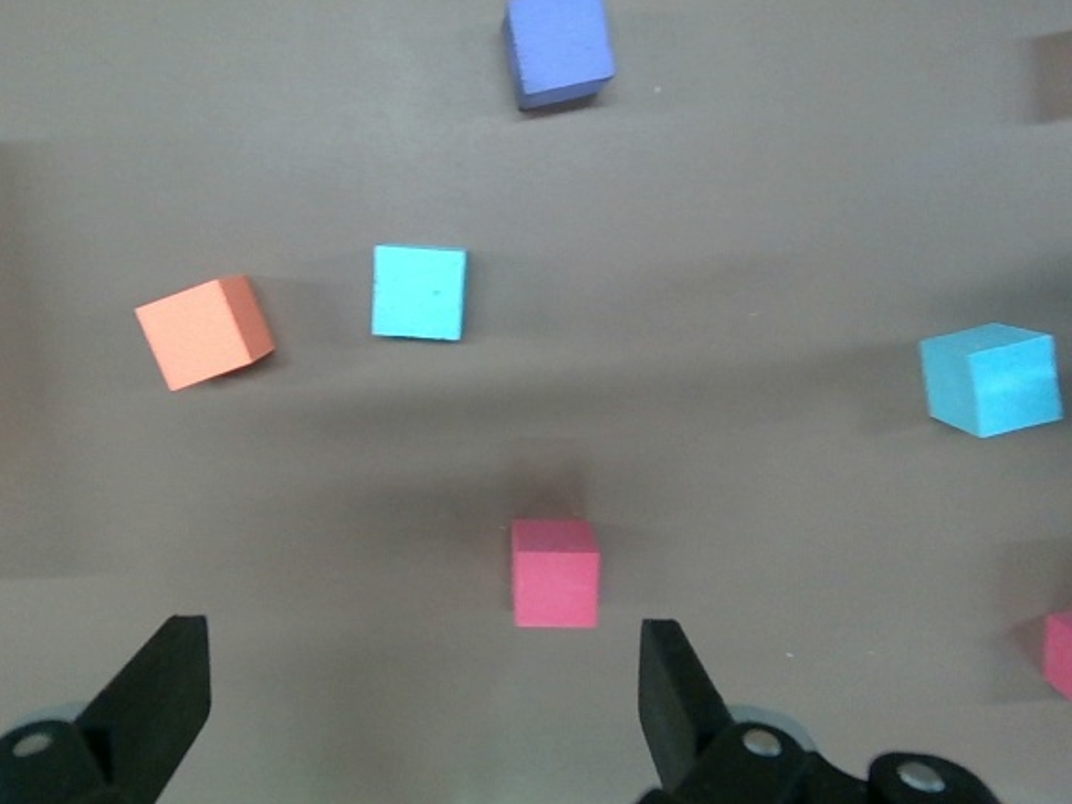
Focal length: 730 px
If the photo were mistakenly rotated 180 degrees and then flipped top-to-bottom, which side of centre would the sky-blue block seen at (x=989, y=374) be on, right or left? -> left
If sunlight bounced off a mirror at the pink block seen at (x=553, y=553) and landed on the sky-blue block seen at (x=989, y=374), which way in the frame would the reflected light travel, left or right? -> right
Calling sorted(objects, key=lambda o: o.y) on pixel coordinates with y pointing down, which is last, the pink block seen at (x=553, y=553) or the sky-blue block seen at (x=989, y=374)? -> the pink block
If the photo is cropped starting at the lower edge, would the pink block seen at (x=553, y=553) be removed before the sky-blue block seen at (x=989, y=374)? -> yes
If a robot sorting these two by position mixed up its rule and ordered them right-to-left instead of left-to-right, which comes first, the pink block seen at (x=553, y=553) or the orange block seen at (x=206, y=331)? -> the pink block
